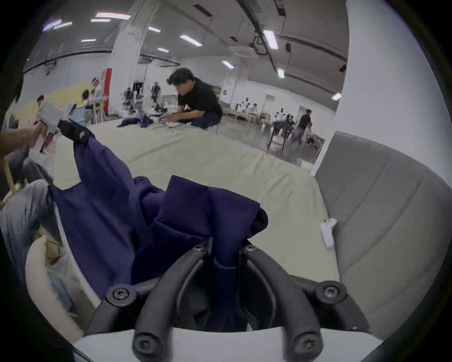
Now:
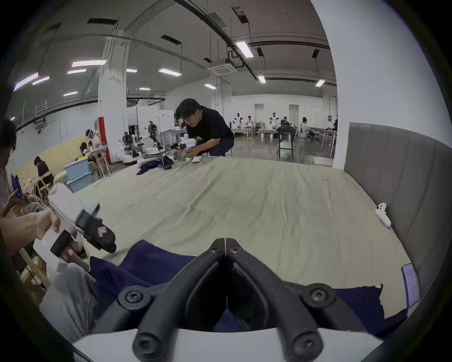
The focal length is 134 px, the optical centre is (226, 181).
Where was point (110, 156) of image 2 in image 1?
[108, 107]
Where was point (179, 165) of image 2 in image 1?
[155, 126]
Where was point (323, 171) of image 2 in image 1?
[289, 168]
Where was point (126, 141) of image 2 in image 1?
[126, 96]
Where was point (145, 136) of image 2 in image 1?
[147, 95]
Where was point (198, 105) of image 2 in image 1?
[192, 76]
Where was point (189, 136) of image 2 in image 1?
[178, 104]
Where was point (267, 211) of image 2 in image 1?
[190, 177]
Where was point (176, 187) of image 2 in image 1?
[137, 142]
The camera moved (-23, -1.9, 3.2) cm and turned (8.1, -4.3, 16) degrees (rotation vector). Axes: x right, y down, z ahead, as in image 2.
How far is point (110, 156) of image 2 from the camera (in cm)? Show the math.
Same point in image 1: (108, 107)
Lens distortion: too large to triangulate
Estimated depth ~ 323.5 cm
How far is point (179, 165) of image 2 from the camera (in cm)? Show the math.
Same point in image 1: (155, 126)
Lens distortion: too large to triangulate
Estimated depth ~ 101.3 cm
